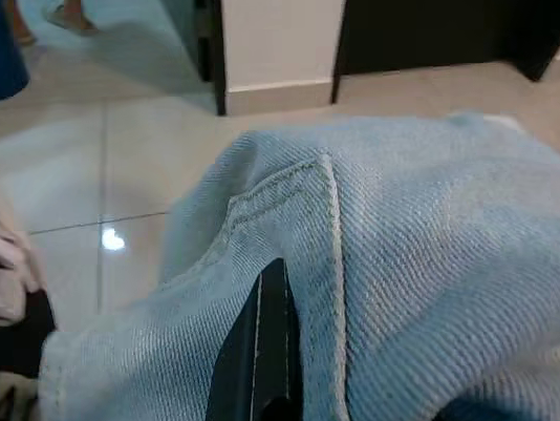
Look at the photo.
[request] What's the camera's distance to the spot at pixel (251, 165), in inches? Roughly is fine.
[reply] Roughly 5 in.
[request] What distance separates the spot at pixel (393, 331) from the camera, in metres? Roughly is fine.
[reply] 0.07 m from the camera.
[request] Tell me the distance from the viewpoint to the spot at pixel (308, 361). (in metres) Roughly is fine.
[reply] Maybe 0.07 m.
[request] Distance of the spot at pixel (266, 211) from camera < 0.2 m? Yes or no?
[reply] Yes
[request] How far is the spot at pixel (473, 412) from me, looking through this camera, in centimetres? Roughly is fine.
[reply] Roughly 7 cm from the viewpoint.
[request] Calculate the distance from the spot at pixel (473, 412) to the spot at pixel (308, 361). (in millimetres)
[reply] Roughly 28 mm in a straight line.
